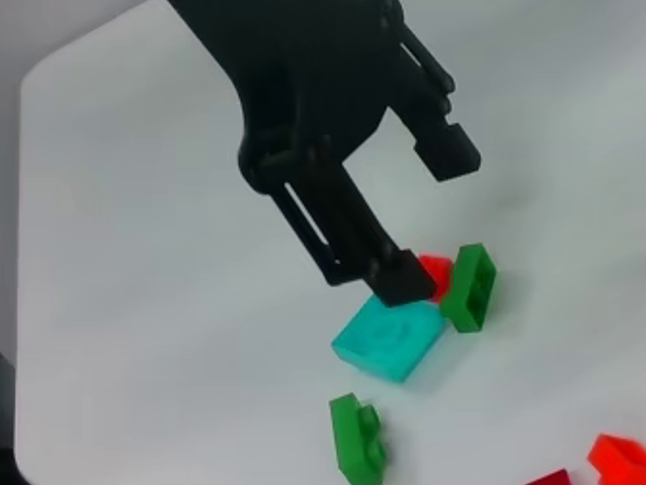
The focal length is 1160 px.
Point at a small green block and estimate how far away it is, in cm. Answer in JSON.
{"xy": [473, 272], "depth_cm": 42.3}
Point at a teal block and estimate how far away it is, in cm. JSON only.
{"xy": [385, 339], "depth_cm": 42.3}
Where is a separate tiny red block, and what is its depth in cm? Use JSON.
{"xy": [627, 468], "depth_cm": 33.5}
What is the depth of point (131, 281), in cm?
54.7
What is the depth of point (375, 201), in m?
0.508
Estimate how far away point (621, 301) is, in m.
0.401
